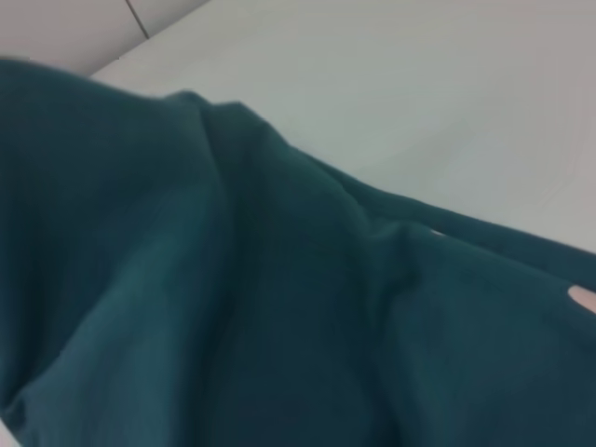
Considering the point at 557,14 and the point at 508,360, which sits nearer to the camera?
the point at 508,360

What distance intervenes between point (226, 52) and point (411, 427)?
17.84 inches

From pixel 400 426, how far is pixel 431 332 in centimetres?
4.5

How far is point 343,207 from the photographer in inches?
12.28

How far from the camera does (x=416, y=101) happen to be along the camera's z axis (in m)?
0.399

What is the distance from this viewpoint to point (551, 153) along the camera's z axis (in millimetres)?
317

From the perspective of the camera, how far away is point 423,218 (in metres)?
0.309

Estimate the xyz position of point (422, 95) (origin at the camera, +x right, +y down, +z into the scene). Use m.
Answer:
(0.084, -0.092, 0.402)

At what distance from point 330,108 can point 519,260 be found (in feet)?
0.694

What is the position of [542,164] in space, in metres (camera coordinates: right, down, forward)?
(0.131, -0.034, 0.313)

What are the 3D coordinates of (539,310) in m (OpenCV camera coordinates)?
(0.103, 0.037, 0.247)

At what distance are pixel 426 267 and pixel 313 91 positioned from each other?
22.9 cm

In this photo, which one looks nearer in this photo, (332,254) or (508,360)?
(508,360)

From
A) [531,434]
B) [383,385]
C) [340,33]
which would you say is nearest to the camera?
[531,434]

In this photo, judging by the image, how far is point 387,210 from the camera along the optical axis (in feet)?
1.052

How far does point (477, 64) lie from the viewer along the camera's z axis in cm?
40.6

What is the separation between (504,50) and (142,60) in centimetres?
41.2

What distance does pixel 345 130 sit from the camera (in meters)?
0.404

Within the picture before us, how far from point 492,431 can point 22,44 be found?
630mm

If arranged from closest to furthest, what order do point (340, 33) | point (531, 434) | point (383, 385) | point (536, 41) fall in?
point (531, 434)
point (383, 385)
point (536, 41)
point (340, 33)

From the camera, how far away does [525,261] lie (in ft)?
0.886

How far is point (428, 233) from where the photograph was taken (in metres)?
0.294

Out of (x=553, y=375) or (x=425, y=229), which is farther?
(x=425, y=229)
